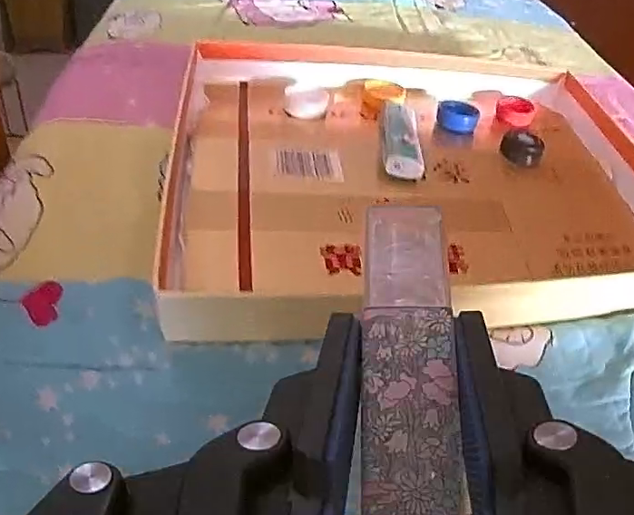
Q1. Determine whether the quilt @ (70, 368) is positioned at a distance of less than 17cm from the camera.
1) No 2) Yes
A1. 1)

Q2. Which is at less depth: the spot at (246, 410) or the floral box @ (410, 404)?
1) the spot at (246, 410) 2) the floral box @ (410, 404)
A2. 2)

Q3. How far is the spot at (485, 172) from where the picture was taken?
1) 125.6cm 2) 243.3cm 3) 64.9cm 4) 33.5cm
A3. 4)

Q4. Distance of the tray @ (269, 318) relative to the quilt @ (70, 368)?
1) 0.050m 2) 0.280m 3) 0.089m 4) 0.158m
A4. 3)

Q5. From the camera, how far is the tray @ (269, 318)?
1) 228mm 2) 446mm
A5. 1)

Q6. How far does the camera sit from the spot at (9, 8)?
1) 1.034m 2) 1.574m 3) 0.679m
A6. 2)

